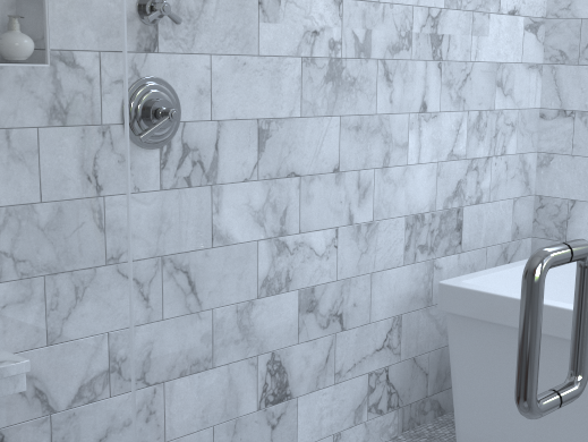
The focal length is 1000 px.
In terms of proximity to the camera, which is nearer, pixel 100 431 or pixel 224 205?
pixel 100 431

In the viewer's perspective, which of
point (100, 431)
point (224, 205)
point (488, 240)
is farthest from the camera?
point (488, 240)

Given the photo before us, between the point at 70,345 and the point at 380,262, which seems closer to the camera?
the point at 70,345

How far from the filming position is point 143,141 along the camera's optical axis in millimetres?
4156

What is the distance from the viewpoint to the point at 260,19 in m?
4.53

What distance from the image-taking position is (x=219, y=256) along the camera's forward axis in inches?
161

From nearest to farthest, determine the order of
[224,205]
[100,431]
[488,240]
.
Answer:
[100,431] < [224,205] < [488,240]

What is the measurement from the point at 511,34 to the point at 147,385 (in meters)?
2.60

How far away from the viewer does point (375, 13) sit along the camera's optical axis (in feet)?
15.5

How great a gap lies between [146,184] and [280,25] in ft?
3.19

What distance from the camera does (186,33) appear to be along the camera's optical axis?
4.43 meters

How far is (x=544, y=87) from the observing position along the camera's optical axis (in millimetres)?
5143

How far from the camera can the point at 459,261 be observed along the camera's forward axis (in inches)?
182

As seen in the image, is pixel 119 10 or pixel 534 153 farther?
pixel 534 153

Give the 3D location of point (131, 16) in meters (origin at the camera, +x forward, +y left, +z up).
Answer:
(4.43, 0.68, 0.87)

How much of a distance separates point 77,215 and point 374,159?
1308mm

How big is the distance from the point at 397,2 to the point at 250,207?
132 centimetres

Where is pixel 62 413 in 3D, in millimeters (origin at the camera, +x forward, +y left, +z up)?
(3876, 871, -729)

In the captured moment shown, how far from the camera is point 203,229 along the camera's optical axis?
412 centimetres

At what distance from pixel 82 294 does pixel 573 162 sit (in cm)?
249

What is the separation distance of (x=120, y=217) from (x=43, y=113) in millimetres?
569

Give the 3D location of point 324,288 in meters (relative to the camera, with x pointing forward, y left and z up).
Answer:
(4.21, -0.13, -0.28)

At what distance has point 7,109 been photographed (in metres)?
4.33
